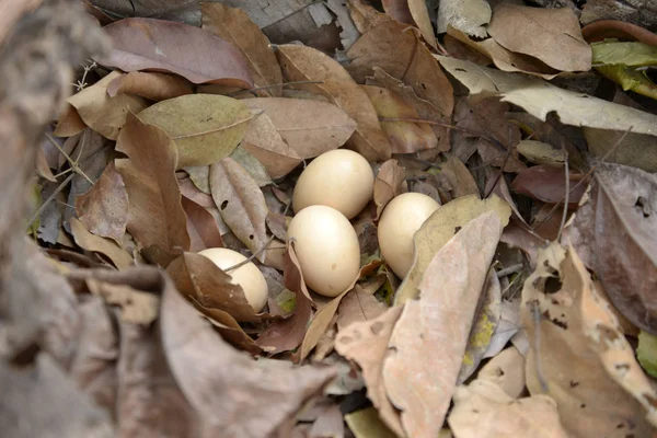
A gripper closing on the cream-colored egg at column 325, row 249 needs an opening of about 31 millimetres.
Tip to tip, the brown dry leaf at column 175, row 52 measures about 78 millimetres.
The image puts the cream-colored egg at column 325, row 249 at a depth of 537 millimetres.
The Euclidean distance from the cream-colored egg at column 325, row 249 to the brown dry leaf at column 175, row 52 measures 134 millimetres.
